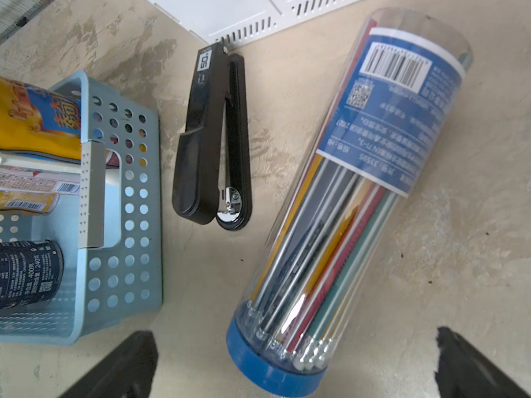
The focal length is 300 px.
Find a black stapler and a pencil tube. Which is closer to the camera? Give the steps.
Black stapler: pixel (203, 200), depth ≈ 21.6 cm
Pencil tube: pixel (409, 62), depth ≈ 15.0 cm
Comparison: 15.0 < 21.6
Answer: pencil tube
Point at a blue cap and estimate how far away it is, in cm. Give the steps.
Pixel: (288, 384)
Edges: (226, 341), (313, 390)
Apparent span = √((313 − 226)² + (390 − 341)²) = 100 px
Physical span ≈ 5.8 cm
Depth = focal length × physical span ÷ apparent span = 300 × 5.8 ÷ 100 = 17.4 cm
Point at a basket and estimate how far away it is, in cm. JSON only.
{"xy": [106, 237], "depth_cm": 25.2}
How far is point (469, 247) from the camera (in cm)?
18.4
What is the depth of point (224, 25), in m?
0.261
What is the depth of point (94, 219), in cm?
23.4
